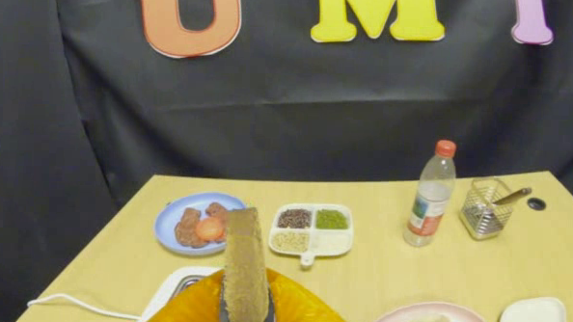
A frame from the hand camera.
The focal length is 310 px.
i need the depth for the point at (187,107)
approximately 79.8 centimeters

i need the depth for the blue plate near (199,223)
approximately 59.5 centimeters

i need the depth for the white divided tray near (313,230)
approximately 58.7 centimeters

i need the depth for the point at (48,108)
approximately 62.7 centimeters

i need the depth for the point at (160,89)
approximately 76.4 centimeters

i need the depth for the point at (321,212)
approximately 63.7 centimeters

